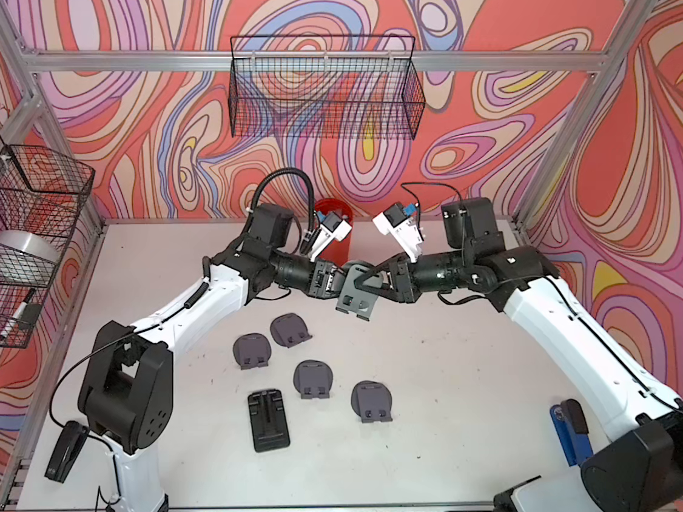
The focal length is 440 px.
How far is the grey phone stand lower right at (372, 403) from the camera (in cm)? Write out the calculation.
Edges: (349, 403), (394, 403)
True size ≈ 8.9 cm
Apparent size = 394 - 349 = 45 px
Distance = focal length * true size / apparent size = 440 * 8.9 / 45 = 87.0 cm
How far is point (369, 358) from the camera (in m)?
0.965
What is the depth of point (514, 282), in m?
0.531
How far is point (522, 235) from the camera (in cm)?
125.8
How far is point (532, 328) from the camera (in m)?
0.525
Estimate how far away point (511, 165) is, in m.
1.143
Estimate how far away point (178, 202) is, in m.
1.216
